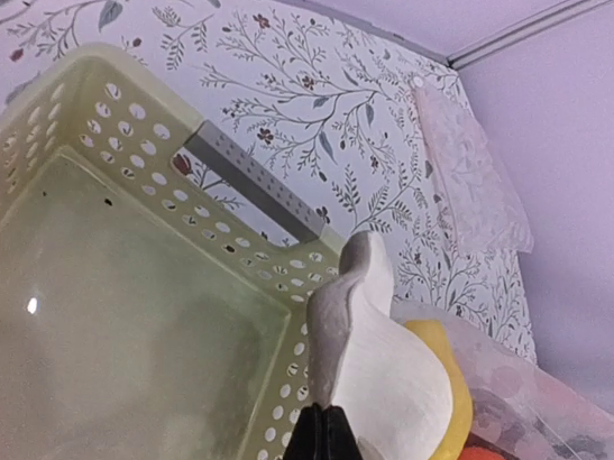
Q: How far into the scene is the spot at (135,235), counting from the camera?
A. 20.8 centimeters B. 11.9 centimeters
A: A.
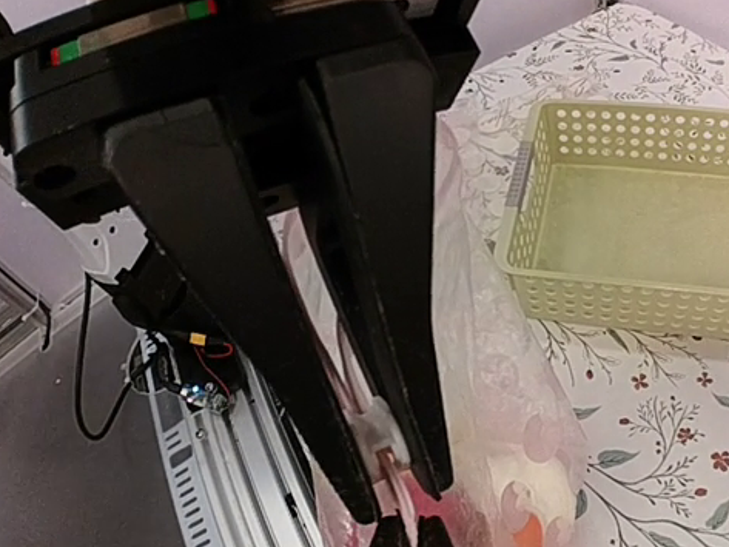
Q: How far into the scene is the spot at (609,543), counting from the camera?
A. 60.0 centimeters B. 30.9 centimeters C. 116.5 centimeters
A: B.
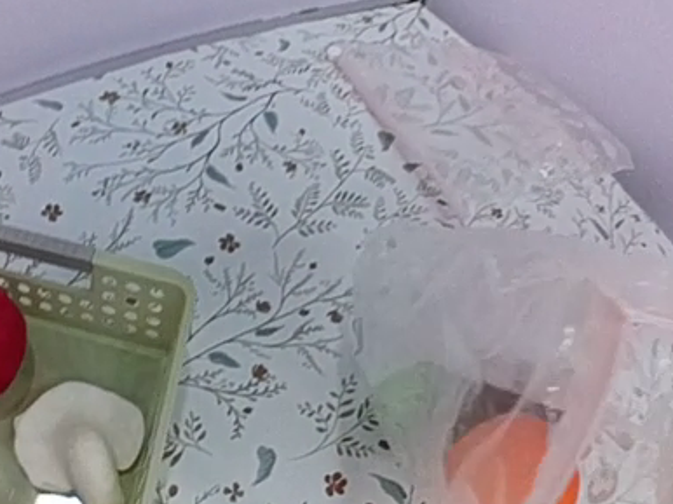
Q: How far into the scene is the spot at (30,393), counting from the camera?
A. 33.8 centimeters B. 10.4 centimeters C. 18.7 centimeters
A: A.
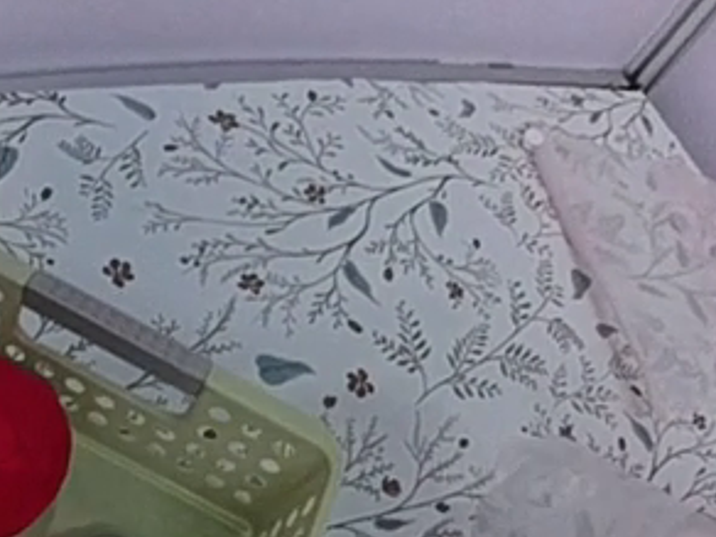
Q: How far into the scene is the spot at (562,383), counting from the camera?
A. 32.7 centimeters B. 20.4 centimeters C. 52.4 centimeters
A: C.
